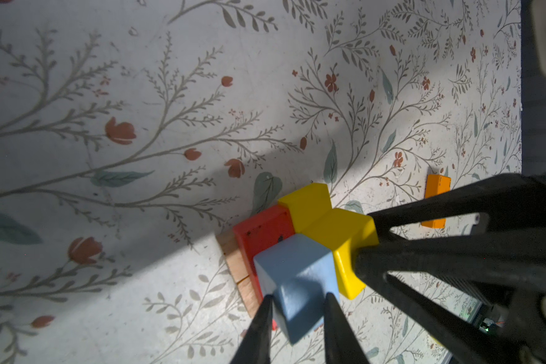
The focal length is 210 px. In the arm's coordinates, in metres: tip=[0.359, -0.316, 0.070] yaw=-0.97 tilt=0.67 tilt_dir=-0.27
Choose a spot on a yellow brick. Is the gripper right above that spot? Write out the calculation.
Yellow brick: pixel (307, 203)
Spot straight below the gripper: (296, 307)
Offset right in the picture ≈ 0.023 m
Offset up in the picture ≈ 0.040 m
Picture right, in the arm's axes = (cos(yaw), sin(yaw)) = (cos(-0.97), sin(-0.97)) = (0.565, -0.825)
Picture up, in the arm's axes = (-sin(yaw), cos(yaw)) = (0.825, 0.565)
Move = offset right × picture right + offset up × picture up = 0.023 × (0.565, -0.825) + 0.040 × (0.825, 0.565) = (0.046, 0.004) m
Goal = tip + move = (0.359, -0.316) + (0.046, 0.004) = (0.405, -0.312) m
Distance to move = √(0.046² + 0.004²) = 0.046 m
Lined up (within 0.02 m)? 0.046 ≥ 0.02, so no
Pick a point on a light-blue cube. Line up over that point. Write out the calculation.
Light-blue cube: pixel (294, 267)
Spot straight below the gripper: (296, 307)
Offset right in the picture ≈ -0.002 m
Offset up in the picture ≈ 0.018 m
Picture right, in the arm's axes = (cos(yaw), sin(yaw)) = (cos(-0.97), sin(-0.97)) = (0.565, -0.825)
Picture up, in the arm's axes = (-sin(yaw), cos(yaw)) = (0.825, 0.565)
Move = offset right × picture right + offset up × picture up = -0.002 × (0.565, -0.825) + 0.018 × (0.825, 0.565) = (0.014, 0.012) m
Goal = tip + move = (0.359, -0.316) + (0.014, 0.012) = (0.373, -0.304) m
Distance to move = √(0.014² + 0.012²) = 0.018 m
Lined up before moving (within 0.02 m)? 0.018 < 0.02, so yes
